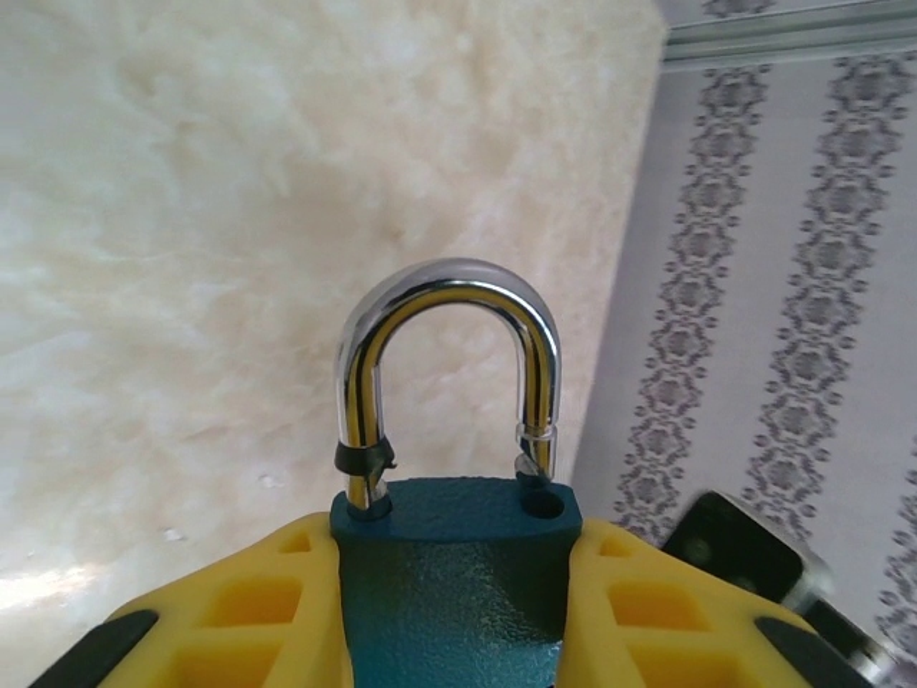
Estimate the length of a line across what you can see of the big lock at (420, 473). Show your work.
Actual size ≈ 2.9 cm
Endpoints: (348, 474), (551, 472)
Size in pixels = √((551 - 348)² + (474 - 472)²) = 203 px
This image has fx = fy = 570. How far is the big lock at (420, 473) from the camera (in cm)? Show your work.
Depth = focal length · actual size / size in pixels = 570 · 2.9 / 203 = 8.1 cm
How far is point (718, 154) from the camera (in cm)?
66.4
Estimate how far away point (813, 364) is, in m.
0.59
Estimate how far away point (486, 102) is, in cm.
38.1
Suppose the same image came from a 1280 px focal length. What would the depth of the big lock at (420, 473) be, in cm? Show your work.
Depth = focal length · actual size / size in pixels = 1280 · 2.9 / 203 = 18.3 cm
